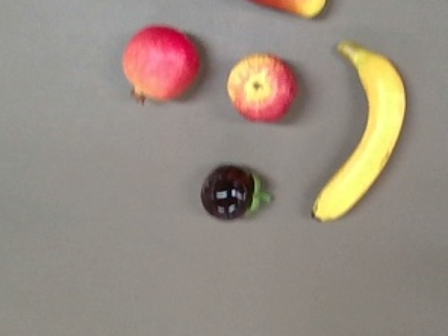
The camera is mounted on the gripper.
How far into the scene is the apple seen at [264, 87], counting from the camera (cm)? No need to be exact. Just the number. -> 59
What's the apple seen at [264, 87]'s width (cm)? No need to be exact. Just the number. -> 7
